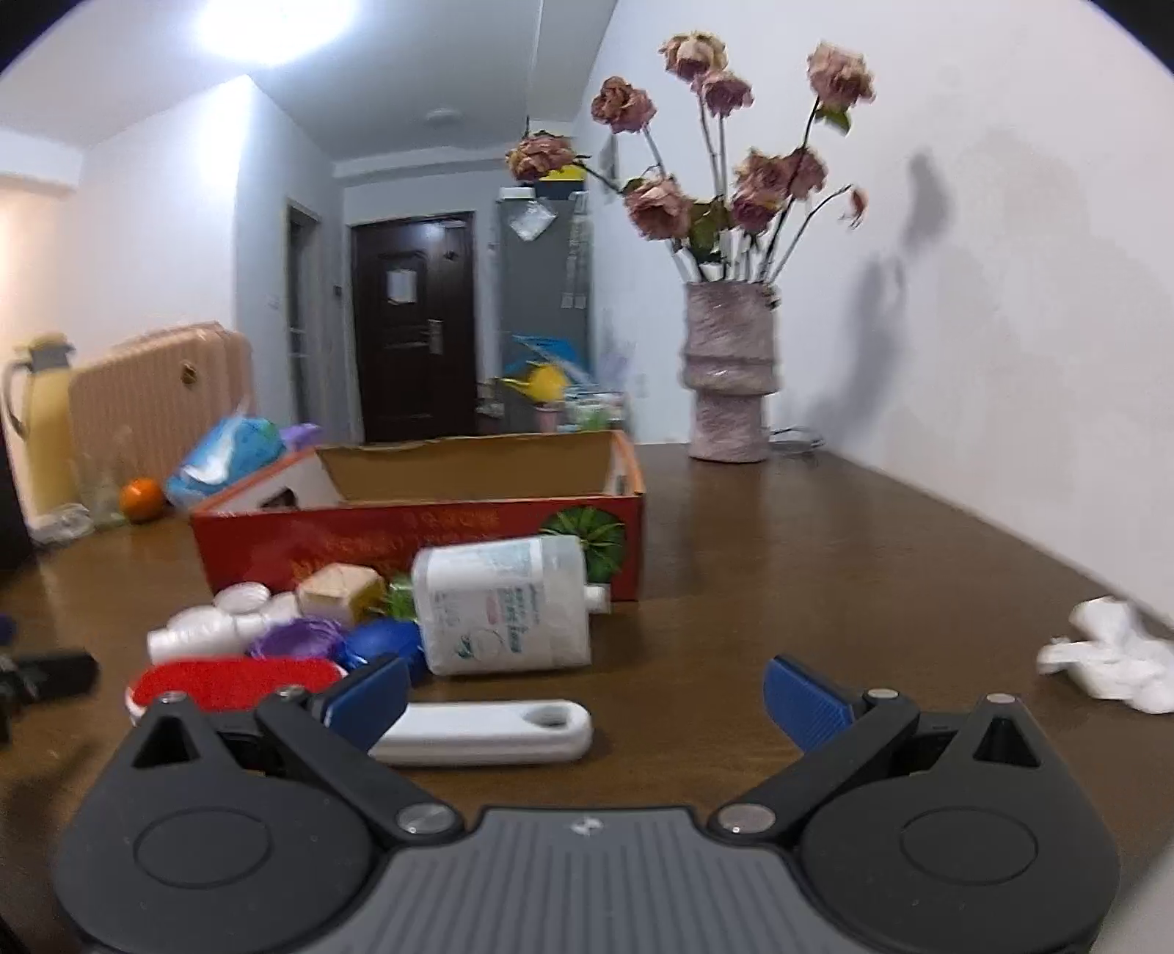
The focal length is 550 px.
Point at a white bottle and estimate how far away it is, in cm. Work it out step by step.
Location: (507, 610)
Edge pixels: (417, 613), (587, 599)
Apparent span = √((587 - 417)² + (613 - 599)²) = 171 px
True span ≈ 8.3 cm
Depth = focal length · true span / apparent span = 550 · 8.3 / 171 = 26.7 cm
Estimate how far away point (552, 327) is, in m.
3.116
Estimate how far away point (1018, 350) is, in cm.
40.0
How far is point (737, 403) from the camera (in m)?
0.681
